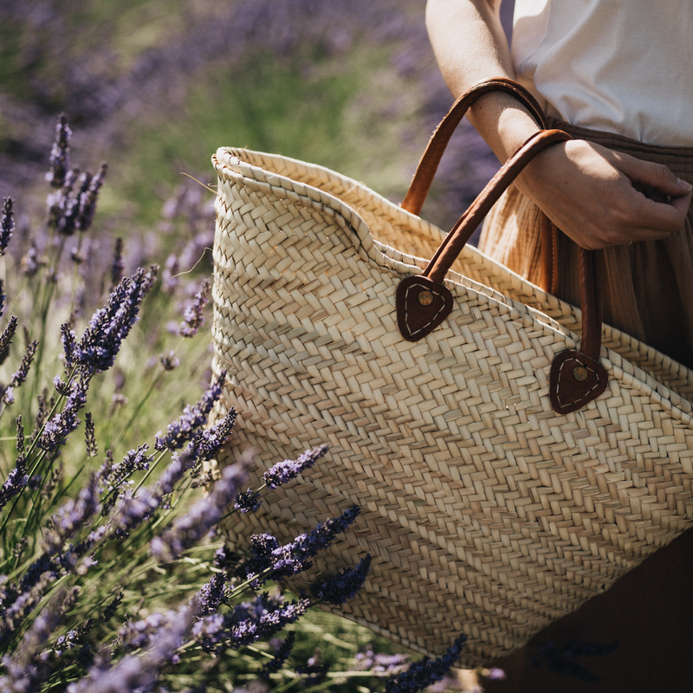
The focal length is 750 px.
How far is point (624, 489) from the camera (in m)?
0.608
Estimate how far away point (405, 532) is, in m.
0.635
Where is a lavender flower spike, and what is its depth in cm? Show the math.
Pixel: (294, 548)
Edge pixels: (246, 572), (359, 511)
Size in the image = √((359 − 246)² + (572 − 511)²) = 128 px
Real size ≈ 10.1 cm
Distance from the camera = focal length × real size ÷ size in the image = 750 × 10.1 ÷ 128 = 59.2 cm
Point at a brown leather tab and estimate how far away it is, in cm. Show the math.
Pixel: (421, 306)
Edge pixels: (409, 340), (430, 279)
Size in the image = √((430 − 409)² + (340 − 279)²) = 65 px
Real size ≈ 5.0 cm
Distance from the camera = focal length × real size ÷ size in the image = 750 × 5.0 ÷ 65 = 57.7 cm
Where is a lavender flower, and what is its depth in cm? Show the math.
Pixel: (246, 624)
Edge pixels: (195, 638), (309, 605)
Size in the image = √((309 − 195)² + (638 − 605)²) = 119 px
Real size ≈ 8.9 cm
Distance from the camera = focal length × real size ÷ size in the image = 750 × 8.9 ÷ 119 = 56.1 cm
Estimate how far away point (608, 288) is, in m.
0.660
